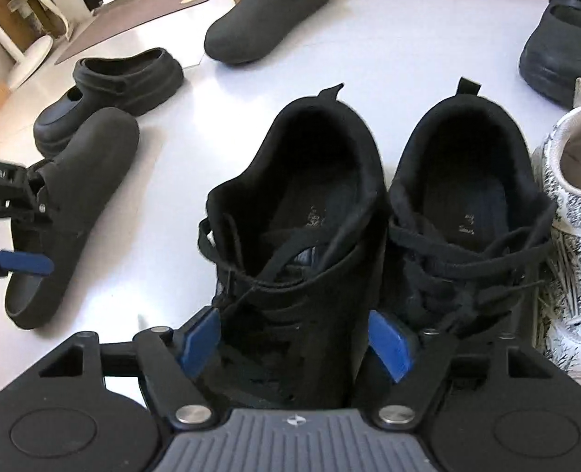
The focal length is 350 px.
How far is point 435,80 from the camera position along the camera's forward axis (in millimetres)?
350

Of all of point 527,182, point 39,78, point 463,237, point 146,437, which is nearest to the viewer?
point 146,437

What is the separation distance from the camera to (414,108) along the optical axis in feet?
1.092

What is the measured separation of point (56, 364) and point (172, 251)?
25.0 centimetres

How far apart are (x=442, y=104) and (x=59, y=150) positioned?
0.491m

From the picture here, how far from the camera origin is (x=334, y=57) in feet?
1.347

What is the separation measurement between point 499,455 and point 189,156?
1.267 feet

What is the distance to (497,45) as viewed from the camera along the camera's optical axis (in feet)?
1.195

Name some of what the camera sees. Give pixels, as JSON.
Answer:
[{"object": "black sneaker", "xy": [297, 243]}]

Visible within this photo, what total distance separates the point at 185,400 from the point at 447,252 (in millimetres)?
119

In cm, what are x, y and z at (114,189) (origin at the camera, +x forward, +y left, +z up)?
(37.5, 21.3, 5.6)

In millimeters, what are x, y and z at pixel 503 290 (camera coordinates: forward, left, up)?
(131, -95, -24)

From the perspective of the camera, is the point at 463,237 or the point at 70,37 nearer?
the point at 463,237

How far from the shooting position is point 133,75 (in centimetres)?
40.2

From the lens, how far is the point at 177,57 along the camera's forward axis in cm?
52.5

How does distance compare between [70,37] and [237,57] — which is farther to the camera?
[70,37]

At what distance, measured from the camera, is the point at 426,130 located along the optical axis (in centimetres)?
19.7

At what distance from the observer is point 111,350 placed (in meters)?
0.080
